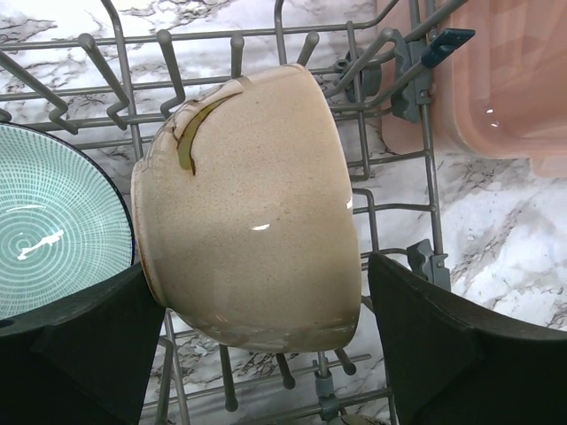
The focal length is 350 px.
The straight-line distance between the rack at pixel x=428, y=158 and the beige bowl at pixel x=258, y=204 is 11.6 centimeters.
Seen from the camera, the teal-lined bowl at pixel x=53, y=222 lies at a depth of 17.9 centimeters.
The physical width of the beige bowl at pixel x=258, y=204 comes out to 6.7 centimeters.
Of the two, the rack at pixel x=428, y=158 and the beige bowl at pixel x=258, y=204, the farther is the rack.
